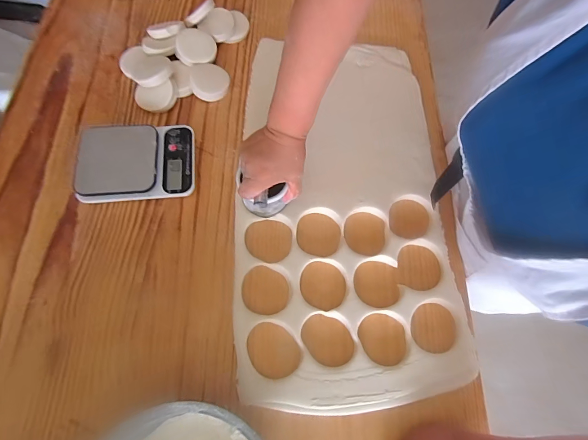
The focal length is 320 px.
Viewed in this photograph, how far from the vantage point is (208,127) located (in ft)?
1.929

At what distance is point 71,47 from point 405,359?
2.650 feet

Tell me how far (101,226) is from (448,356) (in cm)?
56.5

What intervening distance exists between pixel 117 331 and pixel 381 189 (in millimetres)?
457

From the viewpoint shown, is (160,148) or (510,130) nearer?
(510,130)

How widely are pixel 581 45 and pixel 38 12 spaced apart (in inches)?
76.38

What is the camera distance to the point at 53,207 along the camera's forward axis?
1.687 ft

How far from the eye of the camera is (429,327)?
1.570ft

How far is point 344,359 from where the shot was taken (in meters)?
0.449

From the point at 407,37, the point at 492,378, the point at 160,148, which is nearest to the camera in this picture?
the point at 160,148

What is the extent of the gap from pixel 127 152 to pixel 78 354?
1.014 ft

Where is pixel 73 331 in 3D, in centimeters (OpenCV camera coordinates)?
(-31.1, 15.7, 44.9)

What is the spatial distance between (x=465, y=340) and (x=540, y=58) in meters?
0.404

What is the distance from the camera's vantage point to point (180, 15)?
66.9 centimetres

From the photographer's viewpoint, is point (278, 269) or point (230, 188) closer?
point (278, 269)

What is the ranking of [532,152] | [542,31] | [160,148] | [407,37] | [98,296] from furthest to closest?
[407,37] → [160,148] → [98,296] → [532,152] → [542,31]

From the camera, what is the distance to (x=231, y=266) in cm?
50.2

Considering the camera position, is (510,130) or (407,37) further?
(407,37)

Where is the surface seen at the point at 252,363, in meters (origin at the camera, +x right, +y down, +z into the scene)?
(-0.057, 0.200, 0.442)

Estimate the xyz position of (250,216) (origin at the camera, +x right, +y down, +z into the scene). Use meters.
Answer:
(-0.071, -0.006, 0.515)

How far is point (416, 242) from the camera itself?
52.1cm

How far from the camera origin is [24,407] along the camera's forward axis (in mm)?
410

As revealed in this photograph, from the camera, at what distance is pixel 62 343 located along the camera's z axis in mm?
443
